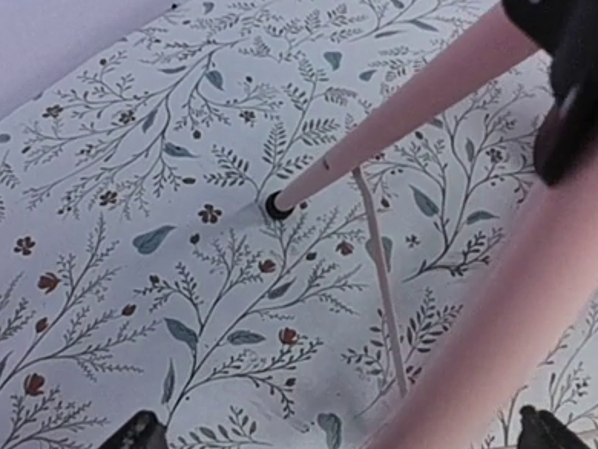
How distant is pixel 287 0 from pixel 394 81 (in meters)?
0.180

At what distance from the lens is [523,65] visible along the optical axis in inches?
20.11

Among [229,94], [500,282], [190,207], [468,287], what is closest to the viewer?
[500,282]

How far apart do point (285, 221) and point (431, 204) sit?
11.2cm

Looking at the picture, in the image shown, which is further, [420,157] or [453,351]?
[420,157]

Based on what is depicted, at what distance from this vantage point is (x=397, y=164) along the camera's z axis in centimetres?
41.3

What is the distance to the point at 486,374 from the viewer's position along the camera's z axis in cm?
6.7

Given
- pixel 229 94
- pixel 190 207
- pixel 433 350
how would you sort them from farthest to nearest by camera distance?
pixel 229 94 > pixel 190 207 > pixel 433 350

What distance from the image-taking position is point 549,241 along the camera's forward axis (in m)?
0.059

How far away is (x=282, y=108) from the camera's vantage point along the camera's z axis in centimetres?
44.8

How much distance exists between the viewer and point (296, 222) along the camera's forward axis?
0.375 metres

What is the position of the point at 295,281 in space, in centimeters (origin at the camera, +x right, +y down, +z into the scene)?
(-0.3, 3.8, 34.7)

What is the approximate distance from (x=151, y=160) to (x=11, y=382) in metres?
0.201

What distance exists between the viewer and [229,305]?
13.12 inches

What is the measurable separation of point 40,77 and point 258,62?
21.7cm

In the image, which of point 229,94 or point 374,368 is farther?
point 229,94

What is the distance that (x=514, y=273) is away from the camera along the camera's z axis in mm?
63

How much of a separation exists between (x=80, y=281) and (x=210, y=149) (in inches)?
5.84

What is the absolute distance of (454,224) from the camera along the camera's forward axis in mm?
380

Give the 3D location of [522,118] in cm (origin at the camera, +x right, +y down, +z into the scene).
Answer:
(21.1, -9.8, 45.6)

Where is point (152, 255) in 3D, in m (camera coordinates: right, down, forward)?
(-0.101, 0.022, 0.353)

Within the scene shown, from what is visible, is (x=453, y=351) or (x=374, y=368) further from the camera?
(x=374, y=368)

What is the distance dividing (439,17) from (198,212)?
37.3cm
